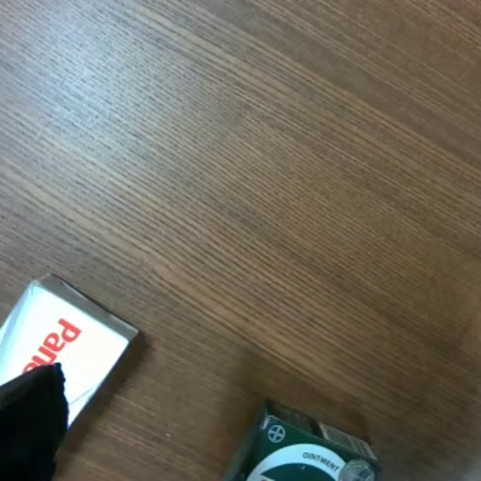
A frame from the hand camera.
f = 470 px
1. What's the distance to the green Zam-Buk box @ (296, 450) from the camera position? [cm] No need to be exact. Number only.
21
2. The green Zam-Buk box @ (296, 450) - up or down from the tool axis in the wrist image?
down
